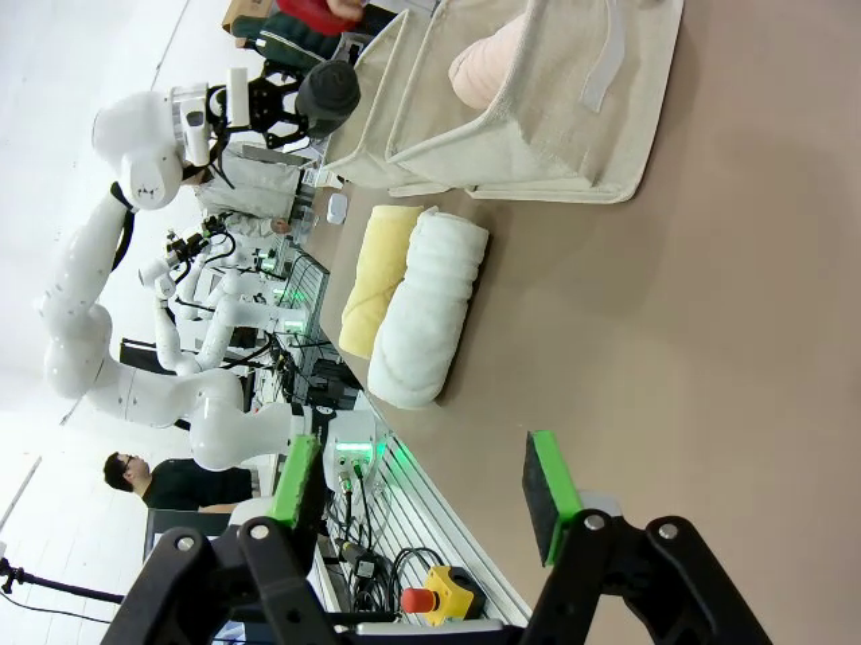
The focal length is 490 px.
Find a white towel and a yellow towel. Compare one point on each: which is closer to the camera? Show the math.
White towel: pixel (423, 323), depth: about 49.2 cm
Yellow towel: pixel (381, 268), depth: about 64.9 cm
Comparison: 49.2 < 64.9
Answer: white towel
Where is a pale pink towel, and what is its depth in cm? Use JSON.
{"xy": [479, 70], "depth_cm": 43.8}
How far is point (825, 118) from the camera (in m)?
0.195
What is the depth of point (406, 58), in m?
0.537
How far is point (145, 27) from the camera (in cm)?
288.1
